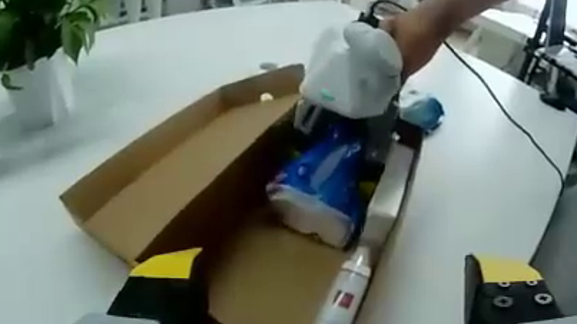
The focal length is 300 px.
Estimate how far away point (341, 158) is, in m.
0.311
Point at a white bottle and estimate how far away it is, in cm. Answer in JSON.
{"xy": [342, 301], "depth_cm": 22.1}
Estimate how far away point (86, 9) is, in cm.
37.6
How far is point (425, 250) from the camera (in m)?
0.309
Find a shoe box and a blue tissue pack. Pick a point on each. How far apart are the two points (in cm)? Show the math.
Shoe box: pixel (166, 177), depth ≈ 27.8 cm
Blue tissue pack: pixel (319, 187), depth ≈ 29.1 cm
Offset across the image ≈ 15.9 cm
Depth offset = 29.1 - 27.8 = 1.3 cm
Distance = √(offset across the image² + depth offset²) = √(15.9² + 1.3²) = 16.0 cm
